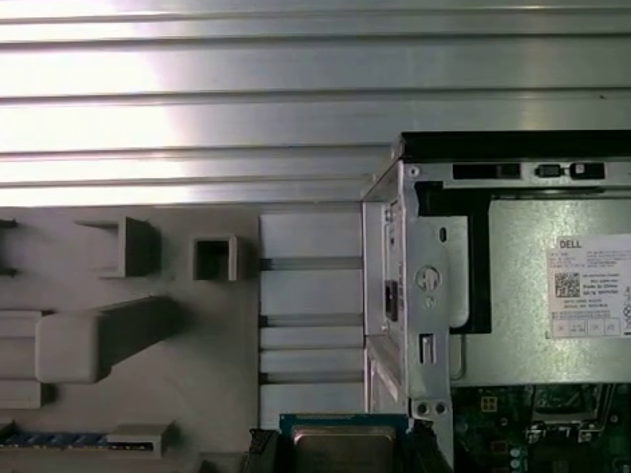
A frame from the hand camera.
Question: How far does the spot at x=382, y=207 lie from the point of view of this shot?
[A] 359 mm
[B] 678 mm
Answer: A

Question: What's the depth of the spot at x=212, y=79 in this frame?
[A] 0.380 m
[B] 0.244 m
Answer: A

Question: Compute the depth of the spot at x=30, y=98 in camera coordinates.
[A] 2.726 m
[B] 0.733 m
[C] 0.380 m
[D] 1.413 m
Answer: C

